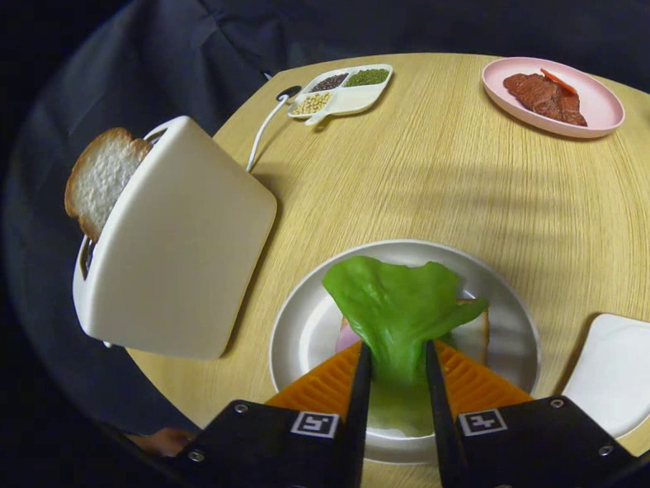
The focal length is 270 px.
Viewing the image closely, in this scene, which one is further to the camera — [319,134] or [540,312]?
[319,134]

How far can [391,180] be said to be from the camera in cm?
26.1

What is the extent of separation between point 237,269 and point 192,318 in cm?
7.0

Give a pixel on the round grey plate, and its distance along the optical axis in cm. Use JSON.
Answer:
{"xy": [300, 325], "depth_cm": 21.4}

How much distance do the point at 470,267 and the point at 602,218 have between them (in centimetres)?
15.0

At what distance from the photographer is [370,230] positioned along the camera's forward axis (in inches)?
9.67

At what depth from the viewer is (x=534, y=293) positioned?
159 millimetres

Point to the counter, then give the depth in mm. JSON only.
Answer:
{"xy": [440, 177], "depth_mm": 239}

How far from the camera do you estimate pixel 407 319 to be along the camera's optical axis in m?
0.143

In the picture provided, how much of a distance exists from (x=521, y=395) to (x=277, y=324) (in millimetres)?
178

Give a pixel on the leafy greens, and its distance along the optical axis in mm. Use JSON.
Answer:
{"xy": [394, 305], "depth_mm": 150}

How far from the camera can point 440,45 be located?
1.340 ft

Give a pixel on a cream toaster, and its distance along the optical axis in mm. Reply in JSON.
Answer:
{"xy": [180, 247], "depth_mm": 194}

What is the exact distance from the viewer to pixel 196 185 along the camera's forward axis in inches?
7.71

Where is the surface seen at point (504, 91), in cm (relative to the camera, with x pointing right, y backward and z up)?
(22.0, -24.4, 23.7)

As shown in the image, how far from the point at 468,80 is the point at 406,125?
0.155m

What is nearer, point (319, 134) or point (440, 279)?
point (440, 279)

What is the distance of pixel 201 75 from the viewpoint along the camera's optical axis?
640mm

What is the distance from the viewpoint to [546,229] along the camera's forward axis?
0.172 meters

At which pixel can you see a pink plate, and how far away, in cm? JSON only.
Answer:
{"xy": [601, 107], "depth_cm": 16.4}

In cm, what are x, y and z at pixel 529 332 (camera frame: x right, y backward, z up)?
(12.9, -13.1, -7.0)

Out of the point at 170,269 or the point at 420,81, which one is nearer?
the point at 170,269
